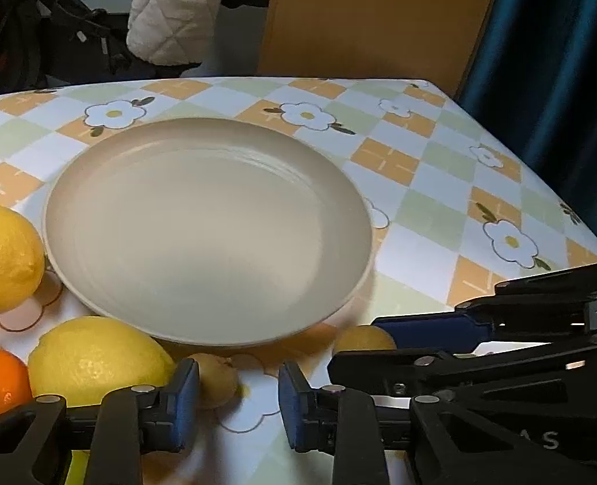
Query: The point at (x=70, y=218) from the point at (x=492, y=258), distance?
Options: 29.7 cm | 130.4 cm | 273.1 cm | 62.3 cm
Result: 29.7 cm
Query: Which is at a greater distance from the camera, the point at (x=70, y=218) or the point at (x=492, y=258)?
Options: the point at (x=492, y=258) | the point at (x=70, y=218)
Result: the point at (x=492, y=258)
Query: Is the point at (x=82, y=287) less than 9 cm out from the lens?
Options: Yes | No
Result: No
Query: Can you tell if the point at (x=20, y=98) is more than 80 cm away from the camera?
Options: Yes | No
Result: No
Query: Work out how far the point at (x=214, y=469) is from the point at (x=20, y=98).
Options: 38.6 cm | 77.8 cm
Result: 38.6 cm
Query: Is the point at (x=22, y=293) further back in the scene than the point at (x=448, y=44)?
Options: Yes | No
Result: No
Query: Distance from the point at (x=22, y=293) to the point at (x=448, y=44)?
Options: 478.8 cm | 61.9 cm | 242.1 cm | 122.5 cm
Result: 61.9 cm
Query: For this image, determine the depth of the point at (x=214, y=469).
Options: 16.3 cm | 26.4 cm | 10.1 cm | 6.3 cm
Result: 16.3 cm
